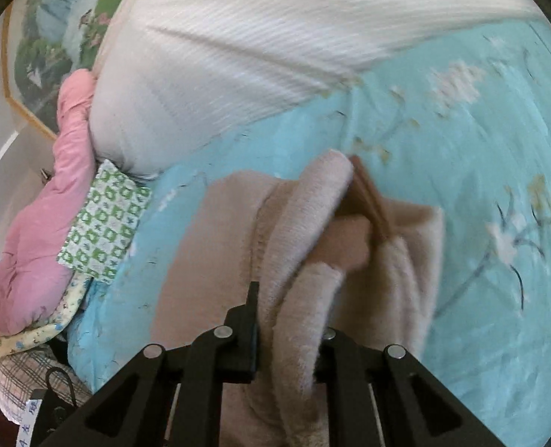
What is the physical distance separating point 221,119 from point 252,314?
0.413 m

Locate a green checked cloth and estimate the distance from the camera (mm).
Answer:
(106, 222), 545 mm

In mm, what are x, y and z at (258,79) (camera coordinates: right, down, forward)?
(-28, -238, 330)

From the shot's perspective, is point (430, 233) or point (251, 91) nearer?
point (430, 233)

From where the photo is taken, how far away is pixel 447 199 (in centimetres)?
13.2

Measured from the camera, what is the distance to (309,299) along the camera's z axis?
8.3 centimetres

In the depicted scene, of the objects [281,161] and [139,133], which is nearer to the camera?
[281,161]

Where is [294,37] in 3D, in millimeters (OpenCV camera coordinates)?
(27, -270, 256)

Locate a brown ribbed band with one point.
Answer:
[365, 191]

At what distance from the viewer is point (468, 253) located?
10.7cm

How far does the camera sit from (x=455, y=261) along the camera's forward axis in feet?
0.368

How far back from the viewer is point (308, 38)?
254 millimetres

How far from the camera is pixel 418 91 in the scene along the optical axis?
0.183 m

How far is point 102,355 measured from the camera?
0.403 metres

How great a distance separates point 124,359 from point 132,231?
0.365 m

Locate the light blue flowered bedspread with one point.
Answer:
(481, 139)

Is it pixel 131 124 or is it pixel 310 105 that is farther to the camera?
pixel 131 124

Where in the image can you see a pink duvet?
(39, 222)

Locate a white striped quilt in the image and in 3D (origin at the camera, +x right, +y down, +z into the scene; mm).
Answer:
[256, 57], at (-29, -264, 300)

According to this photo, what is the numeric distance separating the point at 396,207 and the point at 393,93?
161 millimetres

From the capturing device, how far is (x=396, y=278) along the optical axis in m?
0.110

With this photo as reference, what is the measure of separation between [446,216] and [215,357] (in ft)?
0.523
